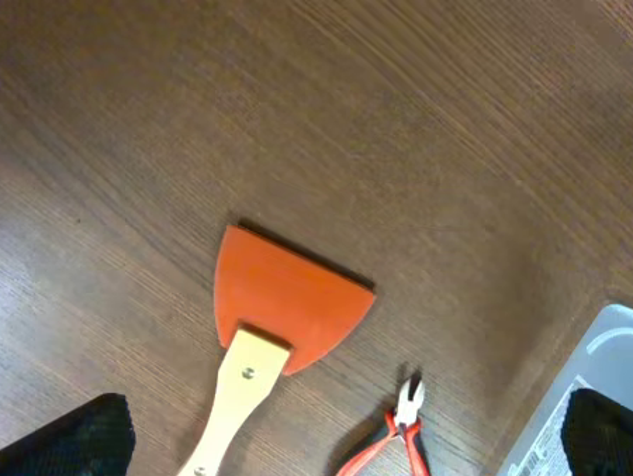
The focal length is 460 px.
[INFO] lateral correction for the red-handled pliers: Right: 1.3 in.
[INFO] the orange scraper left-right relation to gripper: Left.
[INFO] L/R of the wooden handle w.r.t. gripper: Left.
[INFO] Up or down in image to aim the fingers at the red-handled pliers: Down.
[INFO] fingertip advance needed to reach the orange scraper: 6.5 in.
